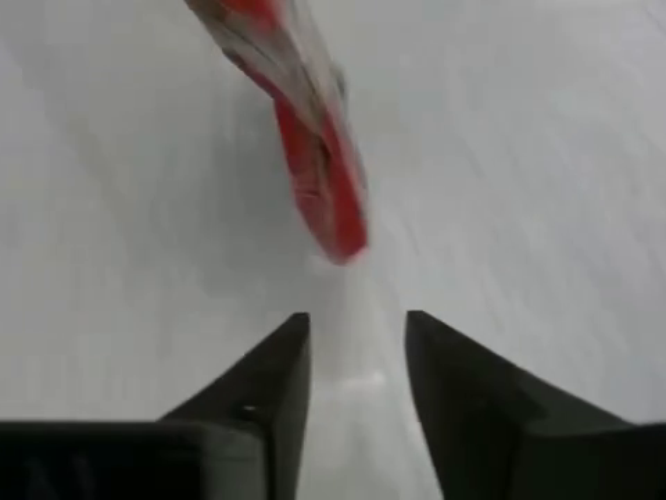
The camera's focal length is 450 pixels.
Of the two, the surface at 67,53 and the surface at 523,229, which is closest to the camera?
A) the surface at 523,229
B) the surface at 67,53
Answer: A
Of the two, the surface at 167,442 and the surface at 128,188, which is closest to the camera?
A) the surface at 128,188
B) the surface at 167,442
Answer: B
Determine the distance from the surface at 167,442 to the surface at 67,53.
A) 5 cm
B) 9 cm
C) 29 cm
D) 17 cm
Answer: C
